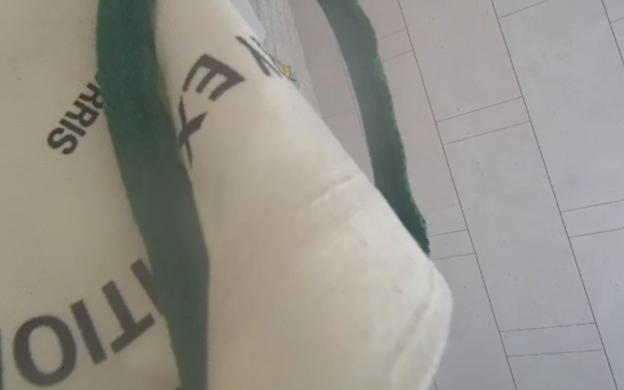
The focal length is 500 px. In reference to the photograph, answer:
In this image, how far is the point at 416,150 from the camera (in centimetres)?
92.4

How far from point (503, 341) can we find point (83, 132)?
93.9 cm

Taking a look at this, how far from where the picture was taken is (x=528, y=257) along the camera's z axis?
2.966ft

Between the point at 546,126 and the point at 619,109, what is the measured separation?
0.093 m

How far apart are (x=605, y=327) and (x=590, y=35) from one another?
415mm

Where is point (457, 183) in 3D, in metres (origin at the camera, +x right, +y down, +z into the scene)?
(0.235, -0.025, 0.915)

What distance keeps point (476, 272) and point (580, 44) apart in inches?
14.84

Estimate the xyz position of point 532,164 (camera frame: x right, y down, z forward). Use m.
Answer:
(0.336, -0.052, 0.870)

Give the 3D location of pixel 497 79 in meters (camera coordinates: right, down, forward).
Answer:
(0.288, -0.180, 0.856)

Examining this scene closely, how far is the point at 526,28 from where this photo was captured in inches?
32.46

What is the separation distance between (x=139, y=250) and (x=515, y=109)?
841mm

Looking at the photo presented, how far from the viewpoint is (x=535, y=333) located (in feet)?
3.045

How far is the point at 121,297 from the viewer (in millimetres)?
104

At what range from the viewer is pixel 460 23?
850 millimetres

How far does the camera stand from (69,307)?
10.0cm

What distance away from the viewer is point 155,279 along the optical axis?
0.340 feet

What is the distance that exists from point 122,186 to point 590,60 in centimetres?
85.0

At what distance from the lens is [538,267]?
90.4 centimetres
